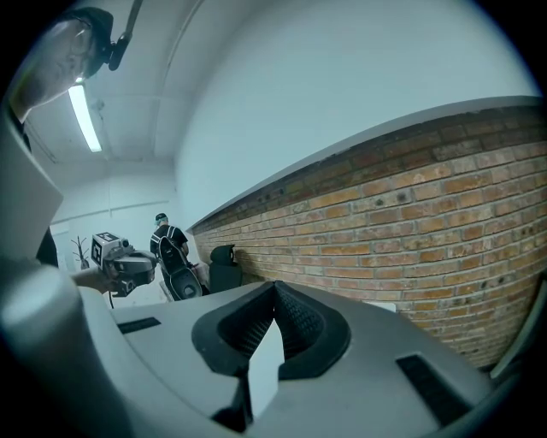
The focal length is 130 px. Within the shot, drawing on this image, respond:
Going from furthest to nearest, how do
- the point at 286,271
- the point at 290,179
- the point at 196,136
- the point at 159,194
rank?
the point at 159,194
the point at 196,136
the point at 286,271
the point at 290,179

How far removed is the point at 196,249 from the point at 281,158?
109.34 inches

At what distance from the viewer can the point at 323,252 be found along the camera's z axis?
609 mm

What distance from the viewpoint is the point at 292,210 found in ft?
2.281

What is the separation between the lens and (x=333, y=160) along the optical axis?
0.498m

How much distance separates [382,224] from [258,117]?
2.417ft

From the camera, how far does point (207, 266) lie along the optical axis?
6.481 feet

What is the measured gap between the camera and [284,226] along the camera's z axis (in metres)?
0.757

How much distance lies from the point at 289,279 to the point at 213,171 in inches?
39.50

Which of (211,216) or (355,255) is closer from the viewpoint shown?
(355,255)

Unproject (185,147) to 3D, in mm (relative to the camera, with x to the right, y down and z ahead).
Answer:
(-1341, -1086, 1580)

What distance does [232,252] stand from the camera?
1.031 meters

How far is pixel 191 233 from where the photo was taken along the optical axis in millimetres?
2512

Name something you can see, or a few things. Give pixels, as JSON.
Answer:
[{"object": "ceiling tube", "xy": [84, 117]}]

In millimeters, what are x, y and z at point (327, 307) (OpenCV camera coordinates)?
(30, 49, 61)

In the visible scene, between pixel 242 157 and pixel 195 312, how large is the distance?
759mm

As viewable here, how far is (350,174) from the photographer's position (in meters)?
0.464

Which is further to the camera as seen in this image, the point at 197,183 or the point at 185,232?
the point at 185,232
